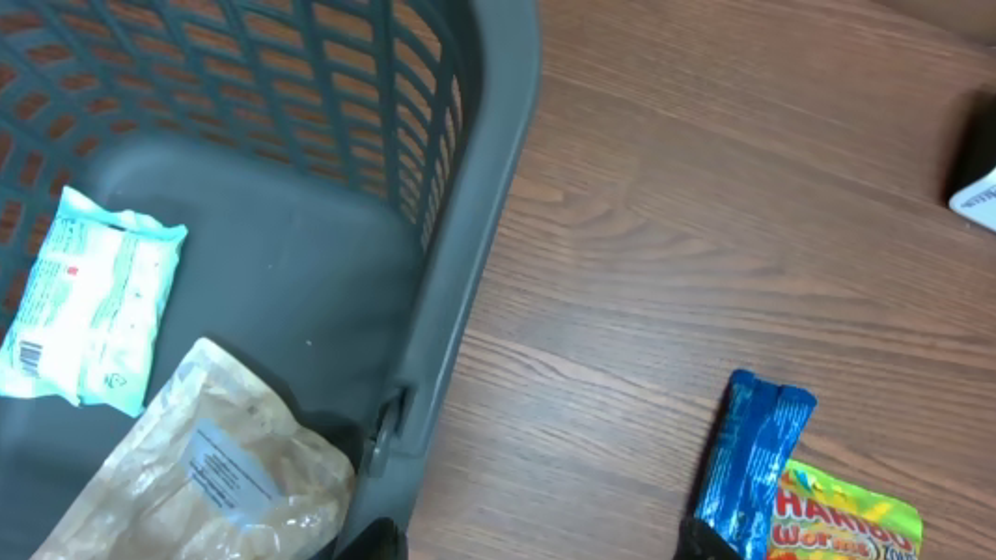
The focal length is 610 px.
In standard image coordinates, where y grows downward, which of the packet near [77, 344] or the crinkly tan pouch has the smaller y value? The packet
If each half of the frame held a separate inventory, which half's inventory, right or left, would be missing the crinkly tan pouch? Right
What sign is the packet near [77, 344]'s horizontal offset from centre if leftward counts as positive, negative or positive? Positive
